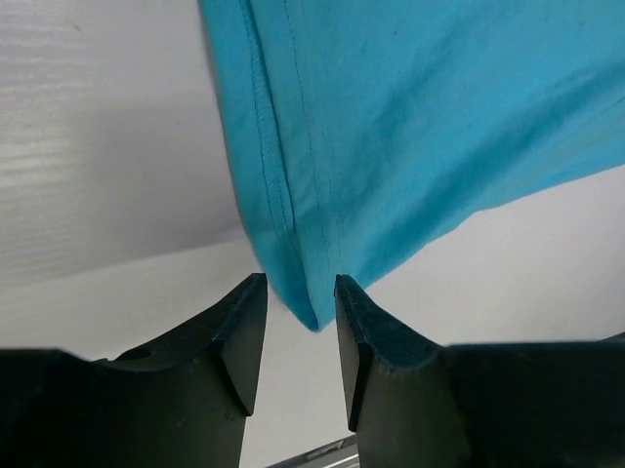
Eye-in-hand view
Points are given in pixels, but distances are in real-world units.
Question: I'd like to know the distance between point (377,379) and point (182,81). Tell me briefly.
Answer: approx 111 mm

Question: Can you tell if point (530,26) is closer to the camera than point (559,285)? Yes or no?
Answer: Yes.

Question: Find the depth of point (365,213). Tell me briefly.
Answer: Looks like 182 mm.

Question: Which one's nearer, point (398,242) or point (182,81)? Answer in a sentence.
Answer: It looks like point (182,81) is nearer.

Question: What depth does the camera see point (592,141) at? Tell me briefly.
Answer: Close to 216 mm.

